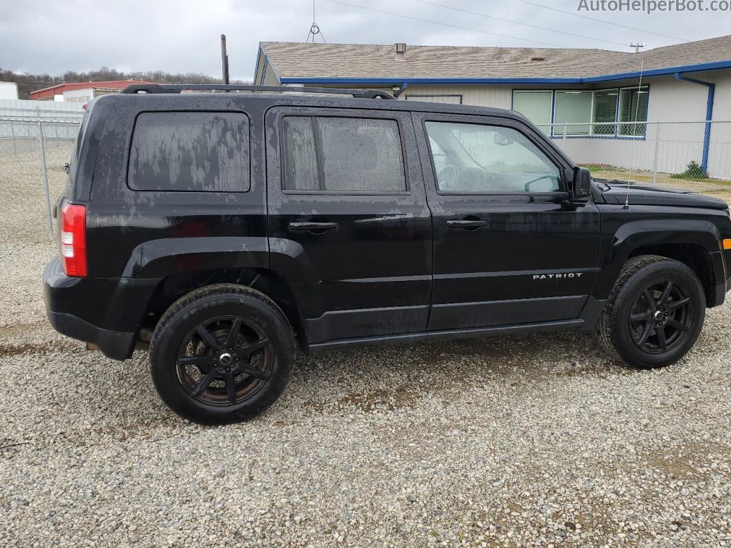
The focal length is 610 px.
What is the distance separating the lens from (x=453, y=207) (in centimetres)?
369

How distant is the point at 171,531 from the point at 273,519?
0.43 m

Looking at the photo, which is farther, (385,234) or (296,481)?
(385,234)

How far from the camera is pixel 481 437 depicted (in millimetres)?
3383

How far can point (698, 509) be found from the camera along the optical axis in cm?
274

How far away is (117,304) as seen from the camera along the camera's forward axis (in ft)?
10.7

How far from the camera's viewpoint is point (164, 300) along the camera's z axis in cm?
350

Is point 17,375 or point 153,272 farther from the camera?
point 17,375

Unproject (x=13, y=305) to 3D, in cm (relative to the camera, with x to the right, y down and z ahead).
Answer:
(-333, 30, 582)

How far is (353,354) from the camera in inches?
183

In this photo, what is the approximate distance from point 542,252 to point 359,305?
1237 mm

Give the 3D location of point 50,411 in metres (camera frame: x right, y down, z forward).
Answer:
(-1.89, 0.82, 3.69)

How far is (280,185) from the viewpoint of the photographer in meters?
3.44

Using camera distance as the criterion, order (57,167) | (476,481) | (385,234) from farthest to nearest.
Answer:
(57,167)
(385,234)
(476,481)

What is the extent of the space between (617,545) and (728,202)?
39.9 feet

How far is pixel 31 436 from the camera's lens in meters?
3.40

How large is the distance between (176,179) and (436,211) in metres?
1.50

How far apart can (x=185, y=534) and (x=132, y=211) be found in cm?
161

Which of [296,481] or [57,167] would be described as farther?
[57,167]

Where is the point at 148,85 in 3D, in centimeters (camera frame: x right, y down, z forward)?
(-122, -106, 342)

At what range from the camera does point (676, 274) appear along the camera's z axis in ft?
13.5

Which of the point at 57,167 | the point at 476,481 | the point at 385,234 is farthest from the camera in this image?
the point at 57,167

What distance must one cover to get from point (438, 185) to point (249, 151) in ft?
3.73
